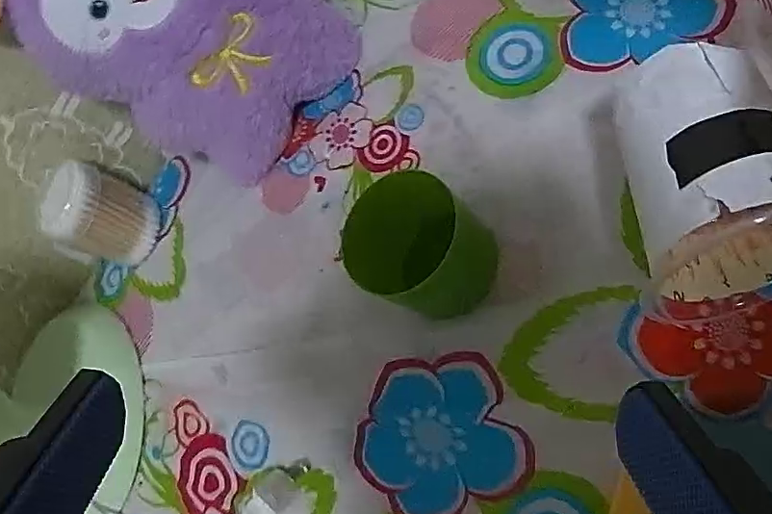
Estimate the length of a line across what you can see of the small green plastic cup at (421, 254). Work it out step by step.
True size: about 6.7 cm
Edge pixels: (361, 195), (474, 307)
Apparent size = sqrt((474 - 361)^2 + (307 - 195)^2) = 159 px
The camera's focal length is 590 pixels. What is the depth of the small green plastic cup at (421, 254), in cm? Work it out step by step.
Distance = focal length * true size / apparent size = 590 * 6.7 / 159 = 24.9 cm
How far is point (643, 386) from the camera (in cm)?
10.3
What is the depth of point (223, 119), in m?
0.315
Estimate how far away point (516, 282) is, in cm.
24.5
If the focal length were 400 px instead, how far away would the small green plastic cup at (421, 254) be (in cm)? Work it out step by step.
Distance = focal length * true size / apparent size = 400 * 6.7 / 159 = 16.9 cm
